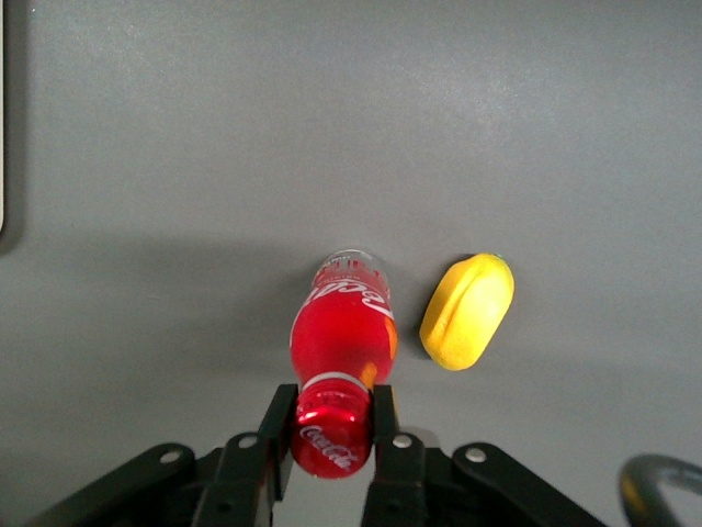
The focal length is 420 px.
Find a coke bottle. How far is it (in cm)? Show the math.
Pixel: (341, 349)
Edges: (293, 364), (392, 364)
Size in the image = 392 − 293 = 99 px
True size ≈ 4.1 cm
Distance from the camera = focal length × true size / size in the image = 420 × 4.1 / 99 = 17.4 cm
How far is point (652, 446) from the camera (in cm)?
33.2
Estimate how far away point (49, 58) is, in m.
0.271
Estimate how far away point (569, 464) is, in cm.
33.6
